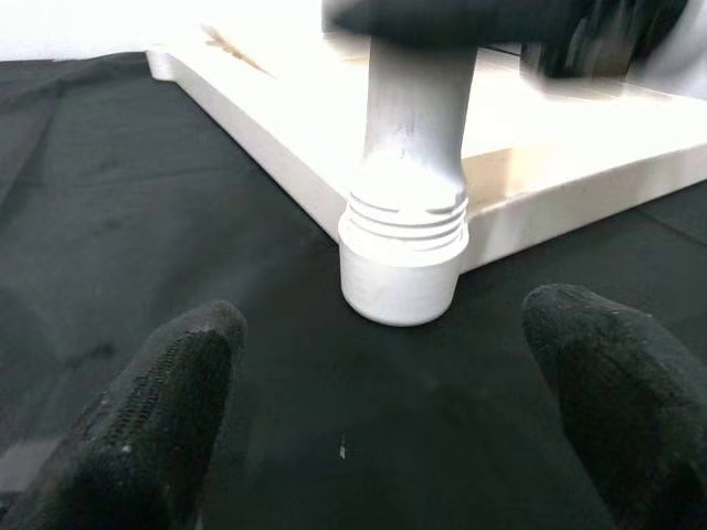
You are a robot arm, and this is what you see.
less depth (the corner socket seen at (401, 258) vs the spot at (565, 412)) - The spot at (565, 412)
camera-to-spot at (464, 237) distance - 16.8 centimetres
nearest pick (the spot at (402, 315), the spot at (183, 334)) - The spot at (183, 334)
